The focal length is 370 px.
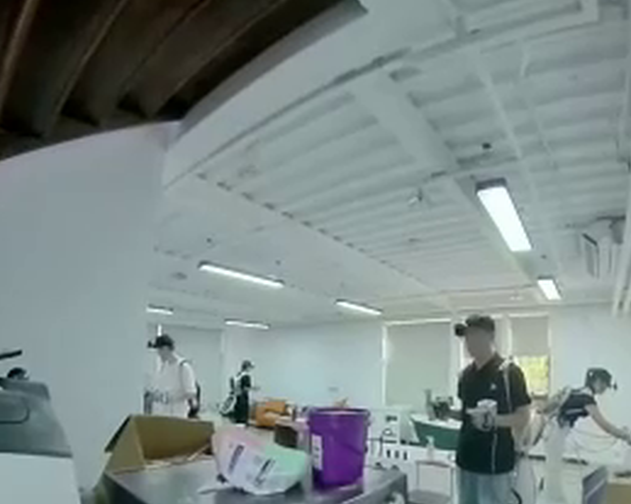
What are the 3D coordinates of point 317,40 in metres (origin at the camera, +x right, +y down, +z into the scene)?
(-0.006, -0.841, 1.467)

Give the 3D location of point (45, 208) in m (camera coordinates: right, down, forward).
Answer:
(-1.194, -0.259, 1.548)

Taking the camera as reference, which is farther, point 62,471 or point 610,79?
point 610,79

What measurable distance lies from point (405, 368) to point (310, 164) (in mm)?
3324

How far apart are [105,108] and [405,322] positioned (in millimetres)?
4435

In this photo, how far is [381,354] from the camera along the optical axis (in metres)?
4.931

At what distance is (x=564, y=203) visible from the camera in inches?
104.59

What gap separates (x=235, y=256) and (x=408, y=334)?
257.2 cm

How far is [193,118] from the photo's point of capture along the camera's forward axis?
2046 mm

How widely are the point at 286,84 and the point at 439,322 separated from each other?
401.8 cm

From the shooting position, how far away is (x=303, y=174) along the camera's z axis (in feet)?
9.445

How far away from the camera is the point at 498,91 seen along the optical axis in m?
1.808

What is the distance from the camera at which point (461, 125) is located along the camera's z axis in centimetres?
216.4

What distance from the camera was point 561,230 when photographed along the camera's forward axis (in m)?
3.003

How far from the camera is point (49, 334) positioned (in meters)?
1.457

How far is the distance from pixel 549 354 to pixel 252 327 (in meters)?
4.426

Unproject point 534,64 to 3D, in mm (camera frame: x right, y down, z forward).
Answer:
(985, -960, 1600)

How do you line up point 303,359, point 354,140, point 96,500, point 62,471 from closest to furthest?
point 62,471 < point 96,500 < point 354,140 < point 303,359

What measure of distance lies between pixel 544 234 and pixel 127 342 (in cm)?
334.0

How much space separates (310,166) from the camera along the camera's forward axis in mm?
2774

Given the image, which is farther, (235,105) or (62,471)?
(235,105)

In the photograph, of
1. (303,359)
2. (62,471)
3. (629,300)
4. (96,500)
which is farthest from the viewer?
(303,359)

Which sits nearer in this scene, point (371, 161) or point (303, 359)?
point (371, 161)
